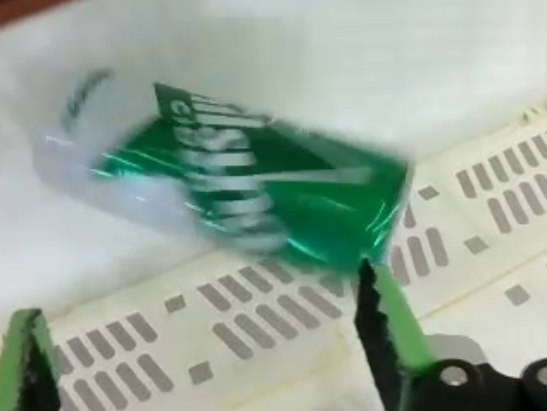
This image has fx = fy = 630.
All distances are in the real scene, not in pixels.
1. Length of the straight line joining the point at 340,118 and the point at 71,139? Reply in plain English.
Roughly 5.2 in.
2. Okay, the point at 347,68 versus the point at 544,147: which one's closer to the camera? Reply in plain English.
The point at 347,68, by the look of it.
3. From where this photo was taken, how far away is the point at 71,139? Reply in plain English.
Looks like 10.0 in.
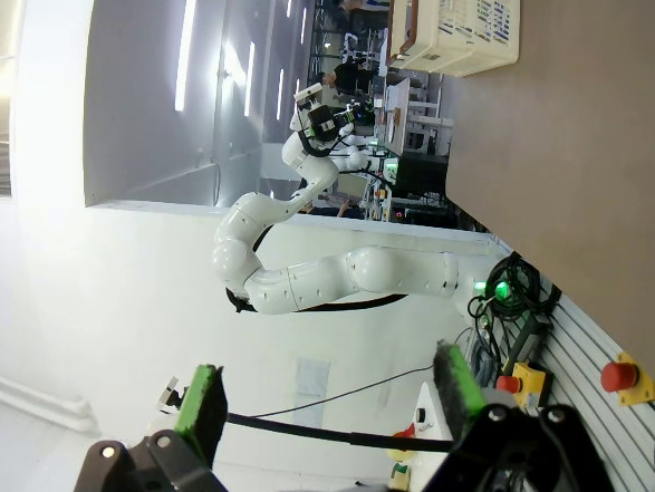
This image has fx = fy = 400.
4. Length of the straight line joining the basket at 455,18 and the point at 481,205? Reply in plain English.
Roughly 15.4 in.
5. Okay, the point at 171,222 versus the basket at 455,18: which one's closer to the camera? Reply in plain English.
The basket at 455,18, by the look of it.
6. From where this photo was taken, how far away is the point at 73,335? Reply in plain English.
Looks like 82.7 in.
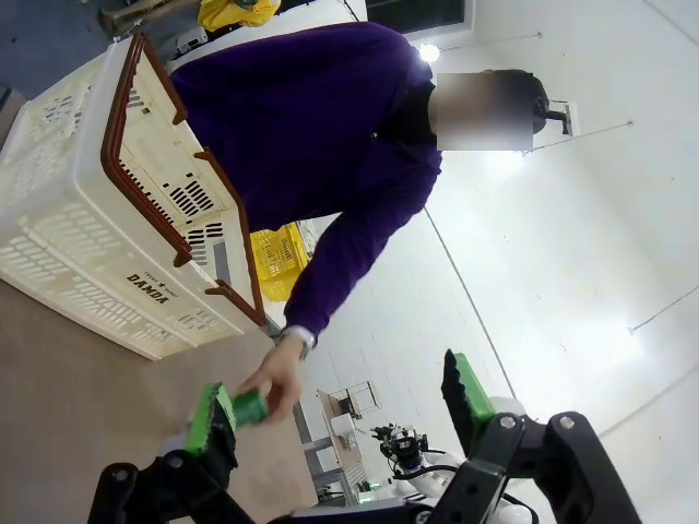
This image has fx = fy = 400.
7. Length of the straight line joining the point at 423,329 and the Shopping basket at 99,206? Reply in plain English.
Roughly 170.5 in.
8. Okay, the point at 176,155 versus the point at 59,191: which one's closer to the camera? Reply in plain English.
The point at 59,191, by the look of it.
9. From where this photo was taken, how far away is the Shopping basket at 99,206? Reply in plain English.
Looks like 11.2 in.
